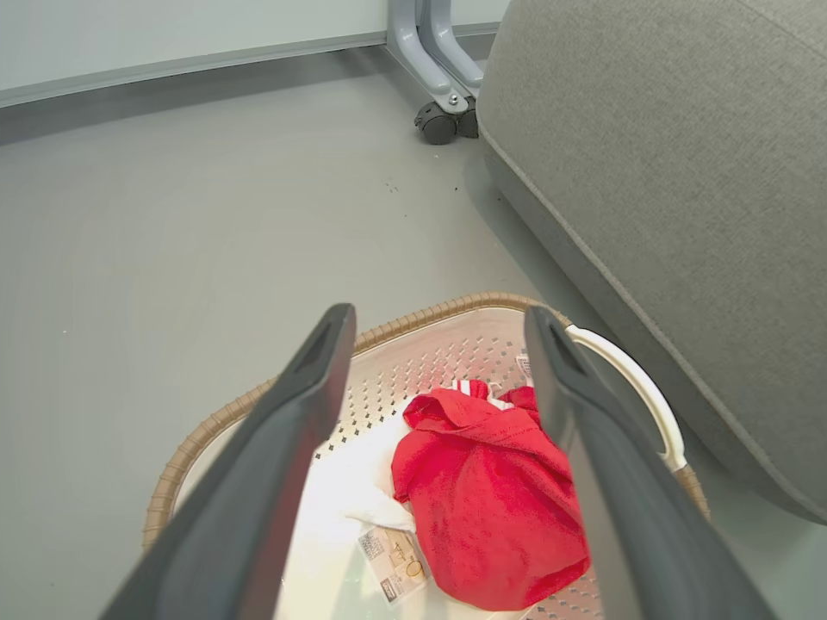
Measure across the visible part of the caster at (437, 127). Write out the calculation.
Physical span ≈ 6.2 cm
Edges: (420, 110), (450, 140)
Apparent span = √((450 - 420)² + (140 - 110)²) = 42 px
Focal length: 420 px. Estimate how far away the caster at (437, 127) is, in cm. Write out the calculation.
Distance from the camera = focal length × physical span / apparent span = 420 × 6.2 / 42 = 62.0 cm
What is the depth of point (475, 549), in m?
0.29
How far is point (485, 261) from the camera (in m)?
0.53
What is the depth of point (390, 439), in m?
0.37
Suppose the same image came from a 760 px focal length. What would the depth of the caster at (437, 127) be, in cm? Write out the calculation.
Distance from the camera = focal length × physical span / apparent span = 760 × 6.2 / 42 = 112.2 cm
